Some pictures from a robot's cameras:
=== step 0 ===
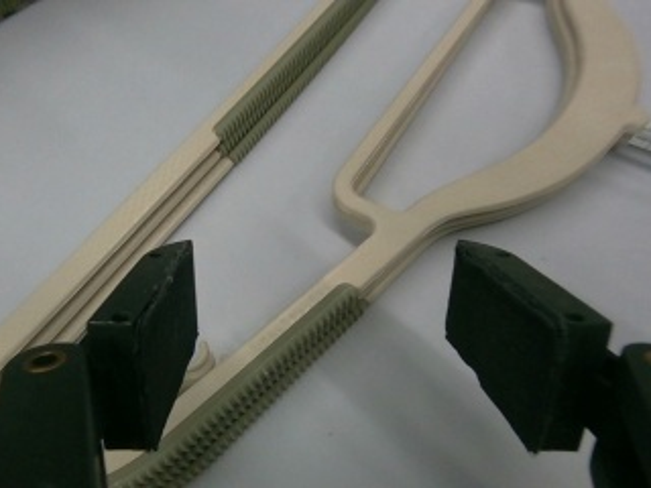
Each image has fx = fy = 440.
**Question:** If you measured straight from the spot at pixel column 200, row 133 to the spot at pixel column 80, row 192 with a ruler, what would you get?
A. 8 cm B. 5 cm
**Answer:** B

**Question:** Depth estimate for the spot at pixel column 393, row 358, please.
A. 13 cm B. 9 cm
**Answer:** A

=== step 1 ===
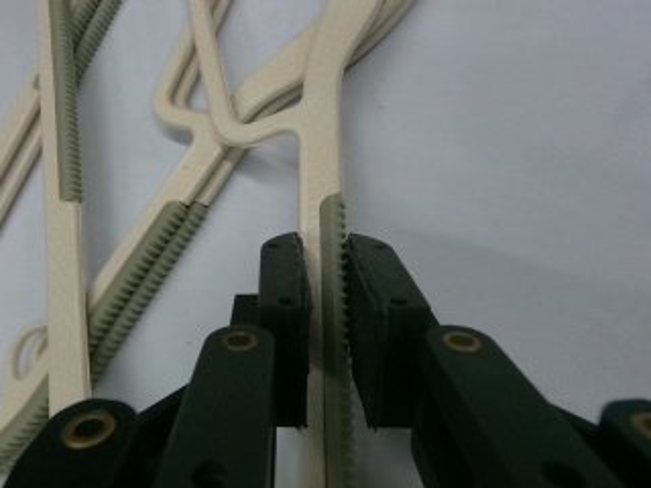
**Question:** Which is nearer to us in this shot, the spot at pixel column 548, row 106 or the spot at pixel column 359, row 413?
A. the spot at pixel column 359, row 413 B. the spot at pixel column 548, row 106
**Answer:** A

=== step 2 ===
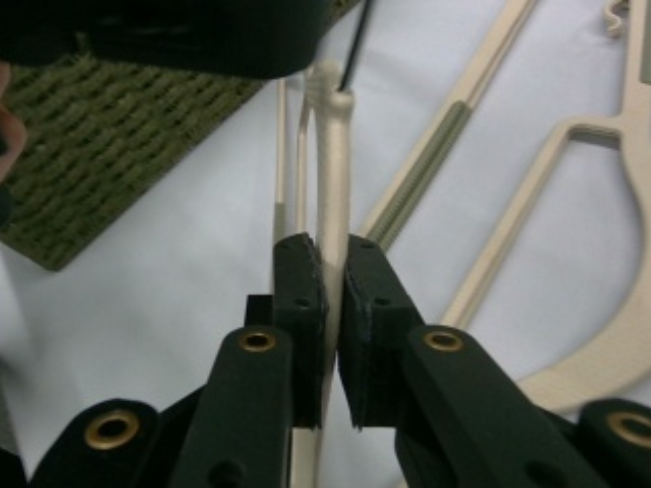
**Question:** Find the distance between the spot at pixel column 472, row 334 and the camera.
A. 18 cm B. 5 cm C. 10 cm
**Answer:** A

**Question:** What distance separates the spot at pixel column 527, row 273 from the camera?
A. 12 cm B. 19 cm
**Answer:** B

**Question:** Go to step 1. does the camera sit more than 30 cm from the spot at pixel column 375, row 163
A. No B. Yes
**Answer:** A

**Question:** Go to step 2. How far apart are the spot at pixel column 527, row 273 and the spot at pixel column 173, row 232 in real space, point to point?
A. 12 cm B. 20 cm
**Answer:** B

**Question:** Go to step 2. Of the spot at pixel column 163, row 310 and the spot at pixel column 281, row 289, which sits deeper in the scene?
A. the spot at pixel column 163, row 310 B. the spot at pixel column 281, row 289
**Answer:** A

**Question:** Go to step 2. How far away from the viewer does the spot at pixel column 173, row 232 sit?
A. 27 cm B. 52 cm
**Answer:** A

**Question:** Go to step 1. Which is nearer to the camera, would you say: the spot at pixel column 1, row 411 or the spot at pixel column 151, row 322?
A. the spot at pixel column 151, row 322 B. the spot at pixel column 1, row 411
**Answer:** B

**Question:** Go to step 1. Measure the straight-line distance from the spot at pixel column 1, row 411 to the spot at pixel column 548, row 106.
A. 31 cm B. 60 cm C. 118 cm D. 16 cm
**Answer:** D

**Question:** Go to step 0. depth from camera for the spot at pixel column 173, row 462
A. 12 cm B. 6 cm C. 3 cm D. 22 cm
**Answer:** A

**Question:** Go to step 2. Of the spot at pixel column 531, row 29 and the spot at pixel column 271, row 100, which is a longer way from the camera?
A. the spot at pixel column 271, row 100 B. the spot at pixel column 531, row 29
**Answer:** A

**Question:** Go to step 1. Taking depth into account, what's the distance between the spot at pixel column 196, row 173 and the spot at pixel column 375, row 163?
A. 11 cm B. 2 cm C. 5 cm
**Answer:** C

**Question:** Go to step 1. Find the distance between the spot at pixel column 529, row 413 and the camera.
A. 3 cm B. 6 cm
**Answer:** B

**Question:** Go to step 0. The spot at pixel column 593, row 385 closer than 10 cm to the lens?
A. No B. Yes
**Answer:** B

